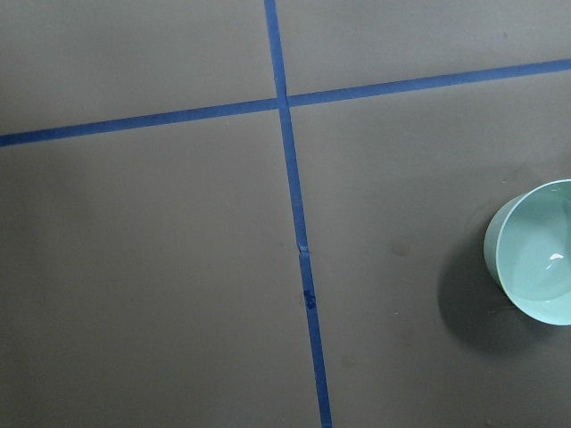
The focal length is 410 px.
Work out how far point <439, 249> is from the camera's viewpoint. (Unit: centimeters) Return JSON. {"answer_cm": 37.5}
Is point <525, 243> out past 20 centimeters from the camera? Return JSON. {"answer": true}
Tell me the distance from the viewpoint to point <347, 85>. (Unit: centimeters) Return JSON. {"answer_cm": 36.7}
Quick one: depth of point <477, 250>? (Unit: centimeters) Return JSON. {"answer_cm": 37.6}
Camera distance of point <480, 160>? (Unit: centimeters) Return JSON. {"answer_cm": 37.1}
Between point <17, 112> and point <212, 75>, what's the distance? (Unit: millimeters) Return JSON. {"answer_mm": 175}
